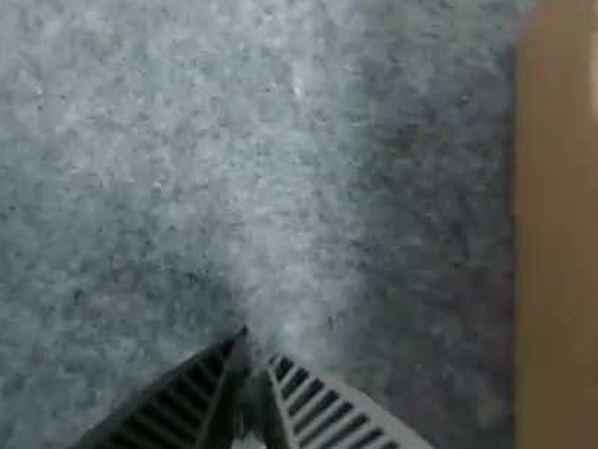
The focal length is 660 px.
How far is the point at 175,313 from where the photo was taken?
0.137 meters

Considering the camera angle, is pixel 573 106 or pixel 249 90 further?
pixel 249 90

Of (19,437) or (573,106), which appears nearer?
(573,106)

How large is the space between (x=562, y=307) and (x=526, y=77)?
0.052 meters

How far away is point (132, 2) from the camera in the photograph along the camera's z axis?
5.90 inches

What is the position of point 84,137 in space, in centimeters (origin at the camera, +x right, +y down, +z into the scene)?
(-4.7, -1.9, 14.4)

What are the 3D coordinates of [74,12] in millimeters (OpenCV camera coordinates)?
(-50, -47, 149)

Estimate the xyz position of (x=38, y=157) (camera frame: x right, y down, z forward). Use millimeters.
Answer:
(-56, -14, 144)

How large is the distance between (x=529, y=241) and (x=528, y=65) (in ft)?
0.119

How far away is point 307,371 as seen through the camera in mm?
116

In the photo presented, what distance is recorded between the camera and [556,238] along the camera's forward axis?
11.3cm

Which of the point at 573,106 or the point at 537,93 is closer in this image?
the point at 573,106

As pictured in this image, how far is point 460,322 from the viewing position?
0.447ft

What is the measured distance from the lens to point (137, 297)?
0.138m

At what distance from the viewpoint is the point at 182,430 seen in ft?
0.335

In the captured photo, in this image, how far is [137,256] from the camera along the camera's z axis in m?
0.140

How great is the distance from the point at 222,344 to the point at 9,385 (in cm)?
4.8

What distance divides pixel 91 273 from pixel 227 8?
6.6 centimetres

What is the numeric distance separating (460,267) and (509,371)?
23 millimetres

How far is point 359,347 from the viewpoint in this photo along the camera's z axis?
0.136m
